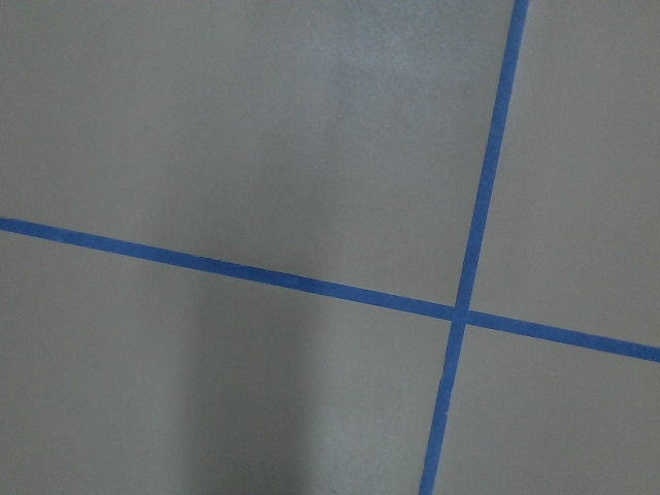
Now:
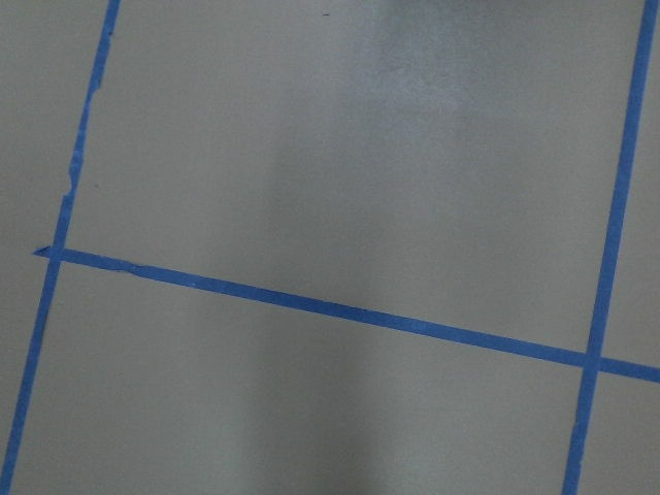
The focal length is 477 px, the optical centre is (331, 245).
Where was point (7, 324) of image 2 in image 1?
out of view
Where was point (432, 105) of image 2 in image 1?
[309, 55]
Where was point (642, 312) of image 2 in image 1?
[510, 267]
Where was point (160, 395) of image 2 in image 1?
[28, 354]
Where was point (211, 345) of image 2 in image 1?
[81, 303]
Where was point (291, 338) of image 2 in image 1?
[163, 295]
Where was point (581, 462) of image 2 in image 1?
[447, 412]
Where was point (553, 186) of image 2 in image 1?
[427, 140]
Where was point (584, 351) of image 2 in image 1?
[453, 305]
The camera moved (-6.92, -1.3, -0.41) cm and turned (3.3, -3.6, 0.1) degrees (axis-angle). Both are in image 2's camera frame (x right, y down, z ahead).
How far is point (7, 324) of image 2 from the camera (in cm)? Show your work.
Same point in image 1: out of view, so can't triangulate
Depth ≈ 36.7 cm
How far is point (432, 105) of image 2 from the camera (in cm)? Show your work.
Same point in image 1: (309, 55)
Lens distortion: small
With the camera's turn undone = (309, 55) rotated by (-3.3, 3.6, -0.1) degrees = (339, 86)
Shift in x = 339 − 432 = -93 px
Pixels from centre = 339 − 331 = 8 px
Depth = (focal length × move right − pixels from centre × move ahead) ÷ shift = (477 × (-6.92) − 8 × (-0.41)) ÷ (-93) = (-3300.84 − (-3.28)) ÷ (-93) = -3297.56 ÷ (-93) = 35.5 cm
